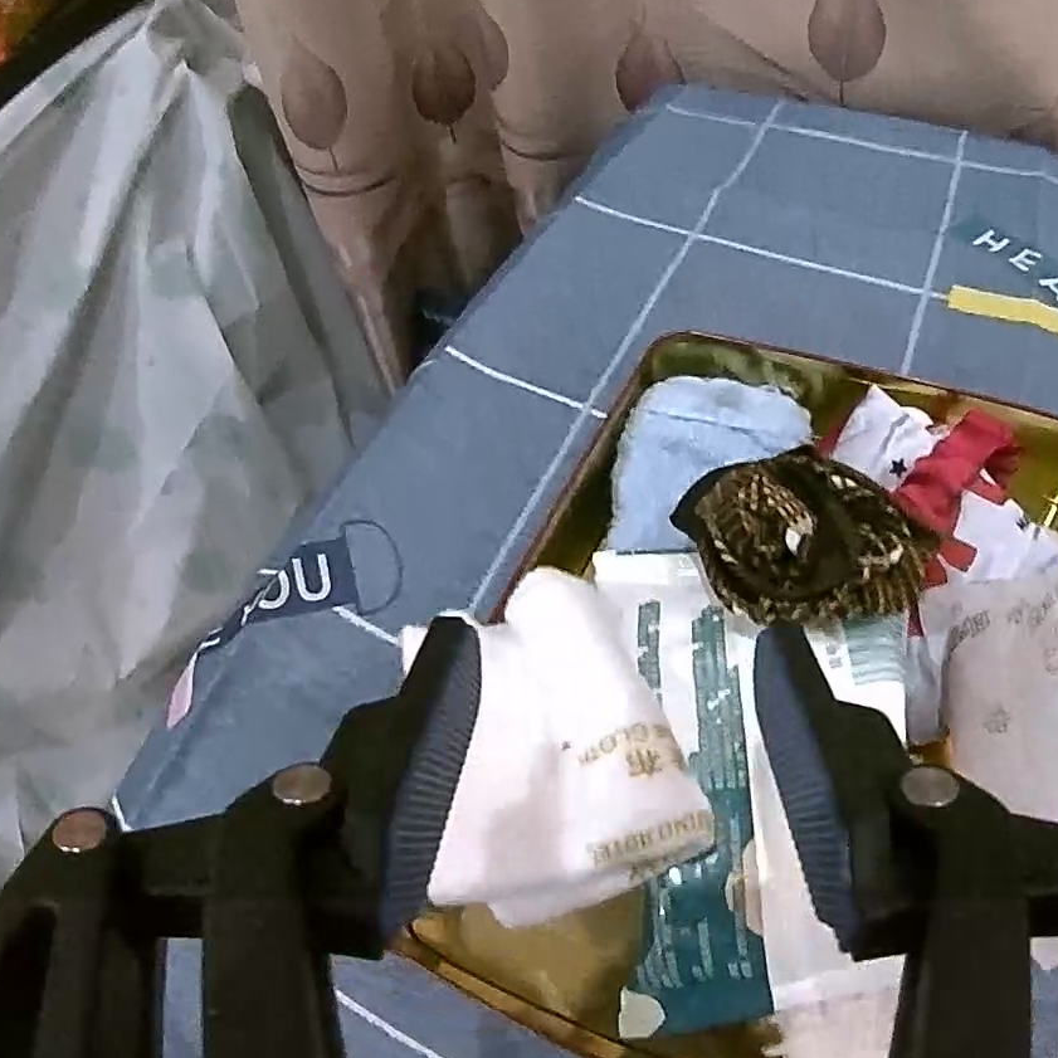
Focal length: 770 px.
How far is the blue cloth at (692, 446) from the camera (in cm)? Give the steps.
Real size ≈ 7.2 cm
Opposite edges: (614, 519), (759, 386)
Apparent size = √((759 - 614)² + (519 - 386)²) = 197 px
Distance from the camera = focal length × real size / apparent size = 770 × 7.2 / 197 = 28.1 cm
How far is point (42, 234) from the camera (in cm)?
47.7
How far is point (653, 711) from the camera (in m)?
0.170
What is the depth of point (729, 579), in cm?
19.6
